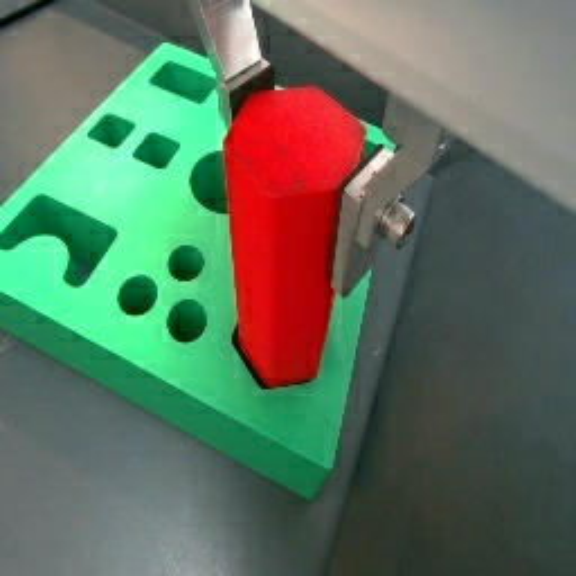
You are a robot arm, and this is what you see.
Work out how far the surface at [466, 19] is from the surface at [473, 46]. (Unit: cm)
0.4 centimeters.
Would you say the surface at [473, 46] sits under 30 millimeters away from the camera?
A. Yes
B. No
B.
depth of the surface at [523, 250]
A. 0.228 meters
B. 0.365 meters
A.
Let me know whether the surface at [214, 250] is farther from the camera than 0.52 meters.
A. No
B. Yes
A.
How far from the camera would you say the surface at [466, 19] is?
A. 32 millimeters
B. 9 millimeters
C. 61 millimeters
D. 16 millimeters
C.
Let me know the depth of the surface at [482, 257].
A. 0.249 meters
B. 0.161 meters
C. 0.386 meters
A.
